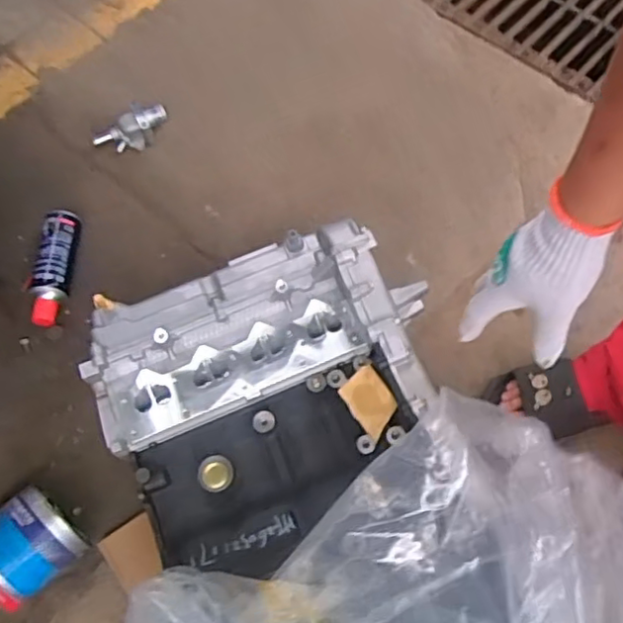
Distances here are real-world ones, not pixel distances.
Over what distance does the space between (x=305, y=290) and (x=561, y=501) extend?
1.229 feet

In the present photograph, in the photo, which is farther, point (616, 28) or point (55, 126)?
point (616, 28)

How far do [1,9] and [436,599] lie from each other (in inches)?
53.50

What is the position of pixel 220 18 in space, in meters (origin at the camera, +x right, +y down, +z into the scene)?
(-0.188, -0.603, 1.315)

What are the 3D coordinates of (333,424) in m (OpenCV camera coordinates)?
(0.026, 0.134, 0.755)

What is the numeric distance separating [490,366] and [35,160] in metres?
0.880

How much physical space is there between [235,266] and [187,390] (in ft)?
0.568

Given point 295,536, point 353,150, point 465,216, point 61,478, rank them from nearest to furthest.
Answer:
1. point 295,536
2. point 61,478
3. point 465,216
4. point 353,150

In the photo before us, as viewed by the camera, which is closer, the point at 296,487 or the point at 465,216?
the point at 296,487

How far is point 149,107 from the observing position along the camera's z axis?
3.764 ft

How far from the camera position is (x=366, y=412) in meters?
0.749

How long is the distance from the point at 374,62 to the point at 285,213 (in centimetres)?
41.9

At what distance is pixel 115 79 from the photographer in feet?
3.974

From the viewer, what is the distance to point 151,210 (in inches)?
43.81

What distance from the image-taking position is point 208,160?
45.38 inches

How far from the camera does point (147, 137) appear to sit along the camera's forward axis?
45.72 inches

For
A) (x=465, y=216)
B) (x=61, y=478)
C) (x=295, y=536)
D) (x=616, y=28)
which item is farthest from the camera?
(x=616, y=28)

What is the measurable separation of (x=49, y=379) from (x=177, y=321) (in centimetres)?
31.0

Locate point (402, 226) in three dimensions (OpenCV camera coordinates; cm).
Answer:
(15.0, -13.8, 104.8)

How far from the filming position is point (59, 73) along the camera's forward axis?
1.231 metres

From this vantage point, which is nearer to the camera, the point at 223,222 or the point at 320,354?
the point at 320,354

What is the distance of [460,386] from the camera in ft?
3.326

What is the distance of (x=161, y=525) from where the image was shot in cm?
72.7
